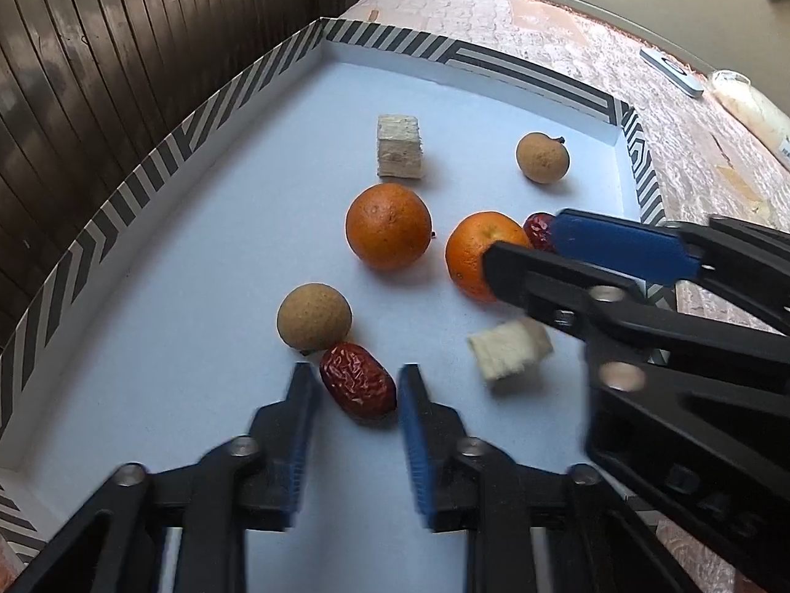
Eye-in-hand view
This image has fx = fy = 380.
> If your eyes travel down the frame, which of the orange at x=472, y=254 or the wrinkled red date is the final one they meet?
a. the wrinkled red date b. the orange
a
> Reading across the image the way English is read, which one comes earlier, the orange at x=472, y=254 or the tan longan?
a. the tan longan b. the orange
a
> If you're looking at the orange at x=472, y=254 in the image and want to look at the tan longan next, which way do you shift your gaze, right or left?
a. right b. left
b
